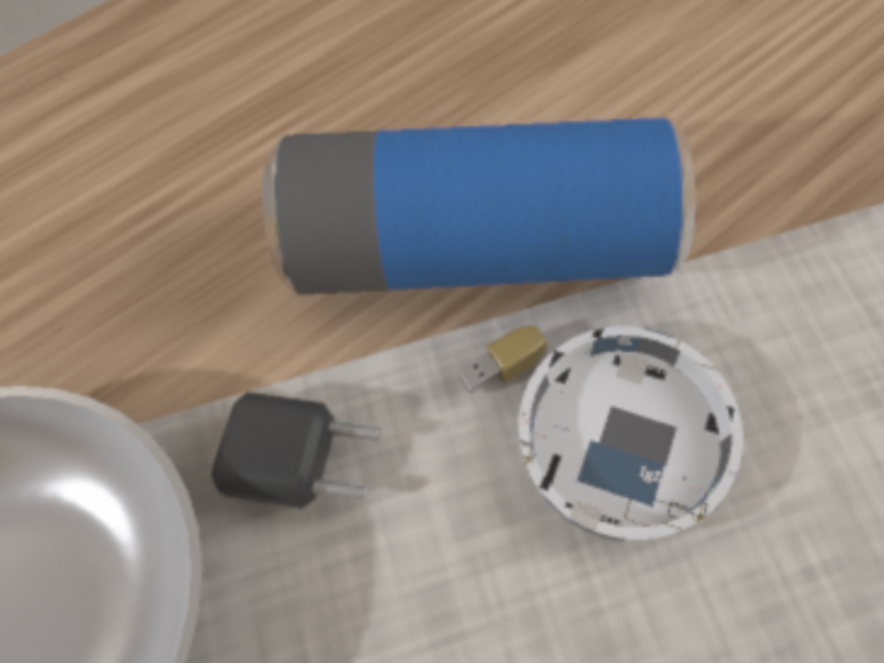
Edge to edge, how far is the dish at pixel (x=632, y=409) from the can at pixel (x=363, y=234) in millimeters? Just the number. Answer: 17
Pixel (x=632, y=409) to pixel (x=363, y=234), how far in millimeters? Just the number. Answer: 103
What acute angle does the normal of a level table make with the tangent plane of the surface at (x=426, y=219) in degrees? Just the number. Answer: 48
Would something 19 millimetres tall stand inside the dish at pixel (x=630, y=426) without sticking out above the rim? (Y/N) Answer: N
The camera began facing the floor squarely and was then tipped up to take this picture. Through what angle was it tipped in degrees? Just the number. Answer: 27
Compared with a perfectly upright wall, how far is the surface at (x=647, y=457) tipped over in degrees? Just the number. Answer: 90
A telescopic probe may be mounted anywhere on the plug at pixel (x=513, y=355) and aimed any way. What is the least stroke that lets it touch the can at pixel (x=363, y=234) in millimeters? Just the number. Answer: 14
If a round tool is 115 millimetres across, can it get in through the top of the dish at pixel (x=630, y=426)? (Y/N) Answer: N
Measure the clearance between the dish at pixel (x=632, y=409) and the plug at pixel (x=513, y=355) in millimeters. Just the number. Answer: 4
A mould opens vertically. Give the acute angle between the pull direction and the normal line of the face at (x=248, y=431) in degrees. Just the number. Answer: 0
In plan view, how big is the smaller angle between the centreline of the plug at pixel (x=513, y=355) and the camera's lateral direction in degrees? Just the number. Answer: 31
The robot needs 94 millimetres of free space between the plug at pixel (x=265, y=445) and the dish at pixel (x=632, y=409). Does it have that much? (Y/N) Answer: N
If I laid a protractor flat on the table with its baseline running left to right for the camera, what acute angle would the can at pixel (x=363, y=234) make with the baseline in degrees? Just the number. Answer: 1
